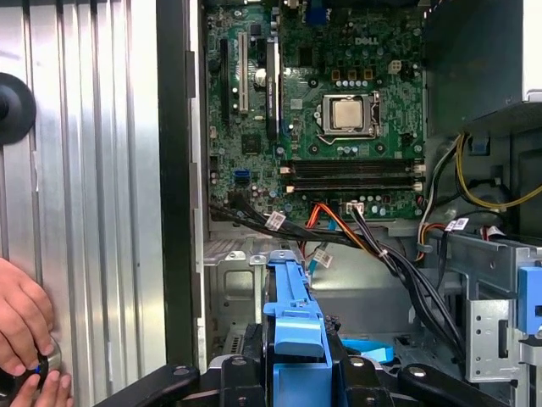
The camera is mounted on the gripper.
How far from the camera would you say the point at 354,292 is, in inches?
15.9 inches
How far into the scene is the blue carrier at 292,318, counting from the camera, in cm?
12.9 centimeters
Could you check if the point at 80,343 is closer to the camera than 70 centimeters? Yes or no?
yes
